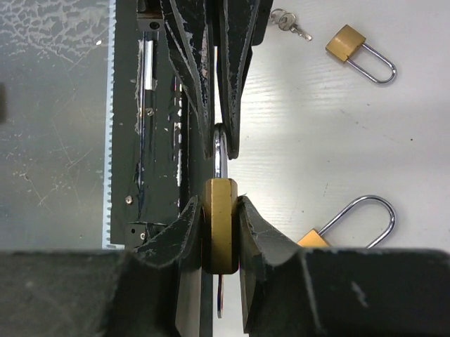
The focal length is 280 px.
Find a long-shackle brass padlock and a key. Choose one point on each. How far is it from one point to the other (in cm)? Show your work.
Long-shackle brass padlock: pixel (347, 41), depth: about 27.4 cm
Key: pixel (288, 19), depth: about 30.7 cm
Difference in the image plane: about 6.6 cm
Depth difference = 30.7 - 27.4 = 3.3 cm
Total distance = sqrt(difference in the image plane^2 + depth difference^2) = sqrt(6.6^2 + 3.3^2) = 7.4 cm
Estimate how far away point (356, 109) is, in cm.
28.0
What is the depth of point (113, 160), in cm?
39.0
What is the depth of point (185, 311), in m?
0.07
